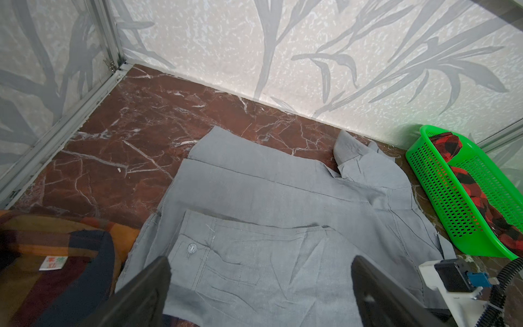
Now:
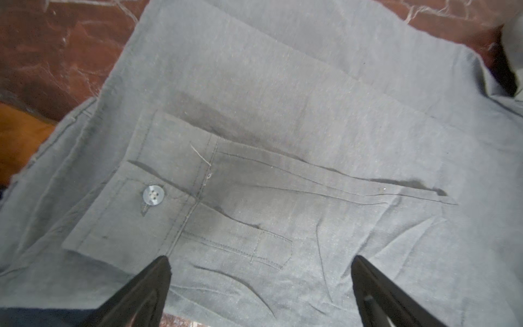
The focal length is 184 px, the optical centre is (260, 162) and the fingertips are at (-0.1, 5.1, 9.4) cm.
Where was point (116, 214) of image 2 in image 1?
[178, 258]
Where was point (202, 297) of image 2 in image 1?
[217, 305]
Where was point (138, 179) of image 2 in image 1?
[186, 242]
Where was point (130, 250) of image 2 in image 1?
[184, 275]
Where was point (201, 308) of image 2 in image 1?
[217, 310]
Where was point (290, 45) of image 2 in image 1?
[241, 173]
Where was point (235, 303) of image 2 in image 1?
[234, 308]
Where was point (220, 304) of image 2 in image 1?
[226, 309]
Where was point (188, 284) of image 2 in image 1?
[209, 297]
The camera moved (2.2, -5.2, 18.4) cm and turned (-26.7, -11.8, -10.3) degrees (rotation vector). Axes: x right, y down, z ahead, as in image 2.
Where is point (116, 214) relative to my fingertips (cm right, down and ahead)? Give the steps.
Same point in image 1: (178, 258)
Lens distortion: small
With the camera's turn undone = (178, 258) rotated by (26.7, 11.8, 10.3) degrees = (220, 152)
Disparity in x = 220 - 116 = 104 px
Pixels from centre = 220 - 260 = -40 px
Depth = (focal length * move right - pixels from centre * move ahead) / disparity = (184 * 2.2 - (-40) * 18.4) / 104 = (404.8 - (-736)) / 104 = 1140.8 / 104 = 11.0 cm
Right of the camera ≈ -8.7 cm
Down from the camera ≈ 2.9 cm
From the fingertips = (right, down, depth) - fingertips = (-8.7, 2.9, 11.0) - (-0.1, 5.1, 9.4) = (-8.6, -2.2, 1.6) cm
Between the fingers? no
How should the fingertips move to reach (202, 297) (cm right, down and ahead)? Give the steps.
Same point in image 1: (217, 305)
Lens distortion: small
With the camera's turn undone = (217, 305) rotated by (26.7, 11.8, 10.3) degrees = (248, 192)
Disparity in y = 192 - 297 = -105 px
Pixels from centre = 192 - 162 = 30 px
Depth = (focal length * move down - pixels from centre * move ahead) / disparity = (184 * (-5.2) - 30 * 18.4) / (-105) = (-956.8 - 552) / (-105) = -1508.8 / (-105) = 14.4 cm
Right of the camera ≈ -4.5 cm
Down from the camera ≈ 9.9 cm
From the fingertips = (right, down, depth) - fingertips = (-4.5, 9.9, 14.4) - (-0.1, 5.1, 9.4) = (-4.4, 4.8, 5.0) cm
Between the fingers? no
